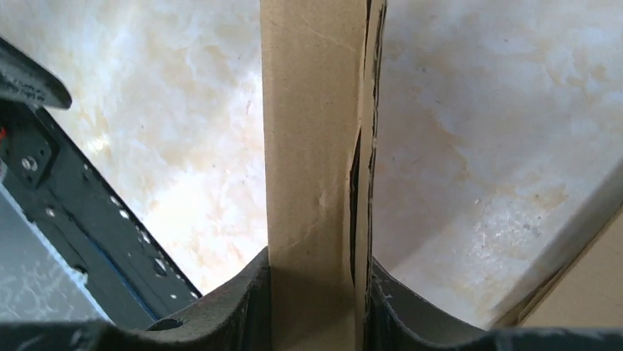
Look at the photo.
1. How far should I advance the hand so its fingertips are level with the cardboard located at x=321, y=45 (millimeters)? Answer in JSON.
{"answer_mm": 15}
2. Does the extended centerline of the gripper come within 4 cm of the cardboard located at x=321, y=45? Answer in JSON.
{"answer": false}
